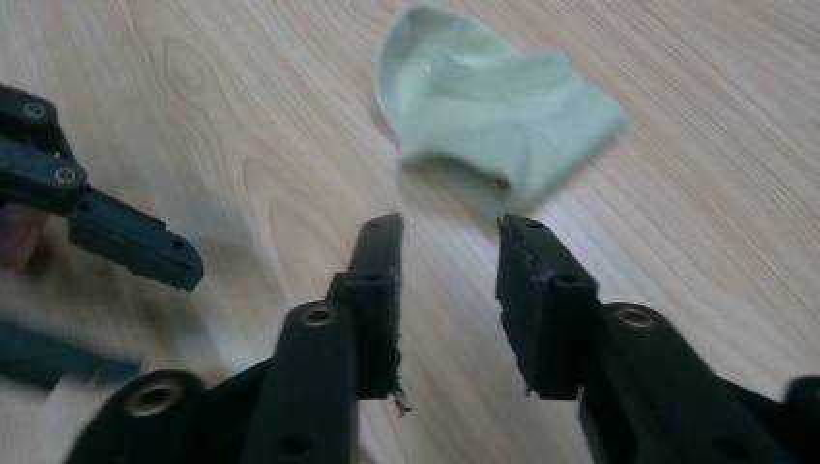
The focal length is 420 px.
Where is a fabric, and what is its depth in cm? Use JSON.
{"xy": [499, 120], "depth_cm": 18.6}
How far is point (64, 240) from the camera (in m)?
0.179
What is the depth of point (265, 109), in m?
0.205
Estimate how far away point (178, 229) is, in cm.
18.0
